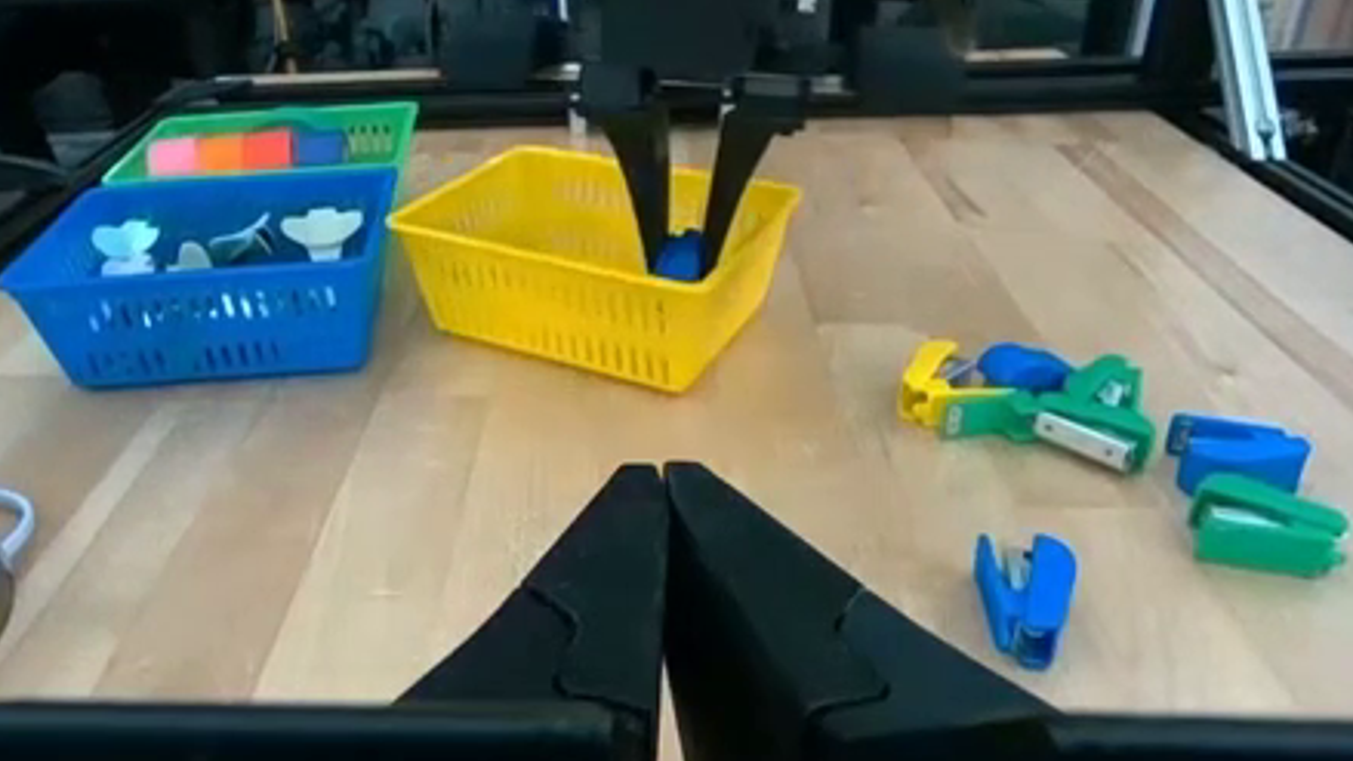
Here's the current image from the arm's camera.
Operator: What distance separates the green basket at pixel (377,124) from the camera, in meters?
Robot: 0.586 m.
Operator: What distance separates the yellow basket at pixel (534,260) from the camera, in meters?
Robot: 0.399 m.
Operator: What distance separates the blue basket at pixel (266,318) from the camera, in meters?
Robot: 0.409 m.
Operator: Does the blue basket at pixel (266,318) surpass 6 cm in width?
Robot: Yes.
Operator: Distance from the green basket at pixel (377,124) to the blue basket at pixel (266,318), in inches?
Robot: 8.4 in.
